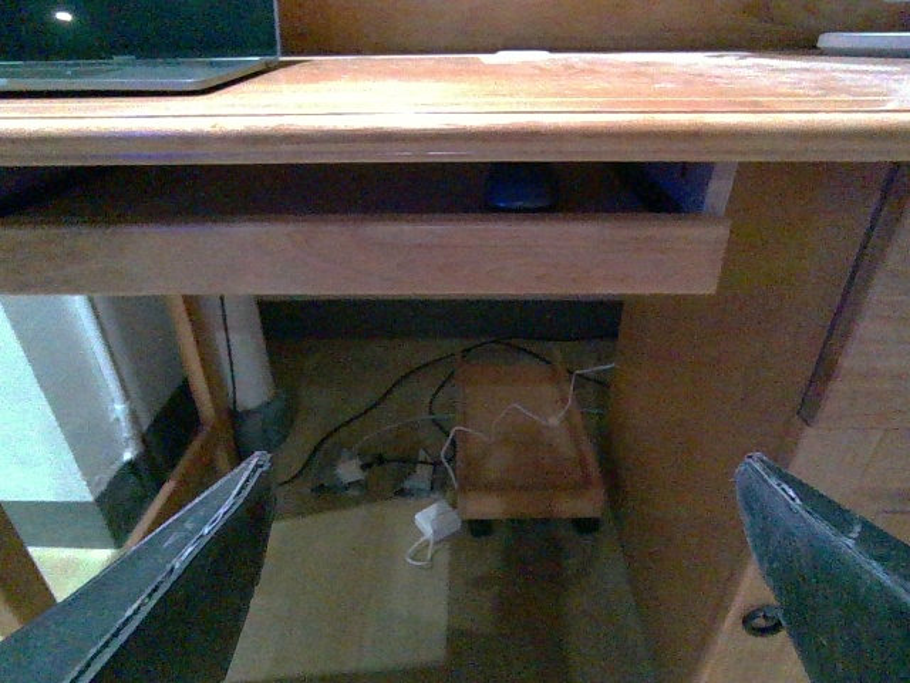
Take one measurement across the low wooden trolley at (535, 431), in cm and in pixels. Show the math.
Physical size ≈ 24.6 cm
Edge pixels: (453, 433), (587, 431)
Apparent size = √((587 − 453)² + (433 − 431)²) = 134 px
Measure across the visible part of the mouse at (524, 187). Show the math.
Physical size ≈ 4.4 cm
Edge pixels: (485, 187), (553, 187)
Apparent size = 553 − 485 = 68 px
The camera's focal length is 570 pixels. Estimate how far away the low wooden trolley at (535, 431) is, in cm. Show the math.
Depth = focal length × physical size ÷ apparent size = 570 × 24.6 ÷ 134 = 104.6 cm
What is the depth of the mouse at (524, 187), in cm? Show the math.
Depth = focal length × physical size ÷ apparent size = 570 × 4.4 ÷ 68 = 36.9 cm
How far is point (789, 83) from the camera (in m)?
0.39
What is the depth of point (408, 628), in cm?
85.7
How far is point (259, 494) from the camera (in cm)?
9.3
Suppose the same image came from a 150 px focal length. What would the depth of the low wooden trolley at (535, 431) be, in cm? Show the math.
Depth = focal length × physical size ÷ apparent size = 150 × 24.6 ÷ 134 = 27.5 cm
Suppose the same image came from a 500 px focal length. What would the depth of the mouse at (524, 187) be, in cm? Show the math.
Depth = focal length × physical size ÷ apparent size = 500 × 4.4 ÷ 68 = 32.4 cm
